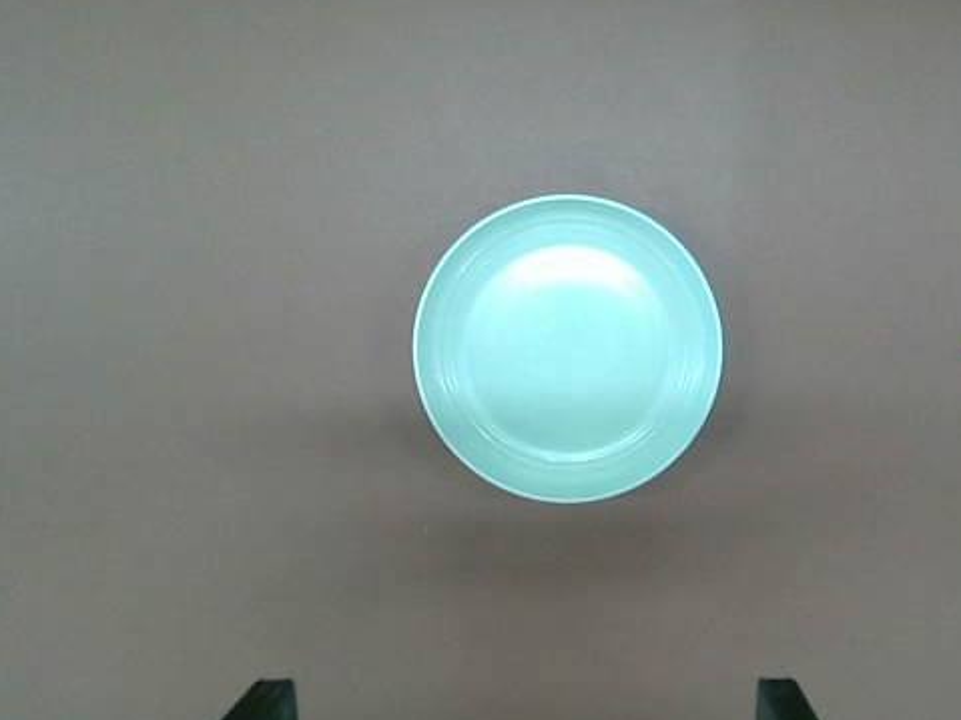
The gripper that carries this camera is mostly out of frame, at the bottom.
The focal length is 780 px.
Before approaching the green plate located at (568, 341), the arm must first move 0 centimeters right and 7 centimeters up.
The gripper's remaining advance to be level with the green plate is 36 centimeters.
